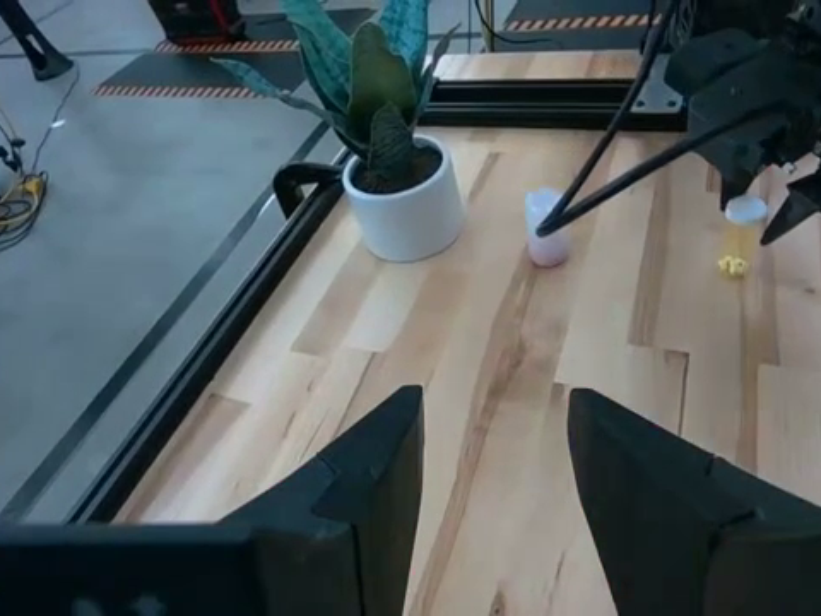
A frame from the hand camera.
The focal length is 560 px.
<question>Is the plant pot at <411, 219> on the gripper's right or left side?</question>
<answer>left</answer>
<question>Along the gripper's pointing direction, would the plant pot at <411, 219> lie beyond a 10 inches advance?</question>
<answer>yes</answer>
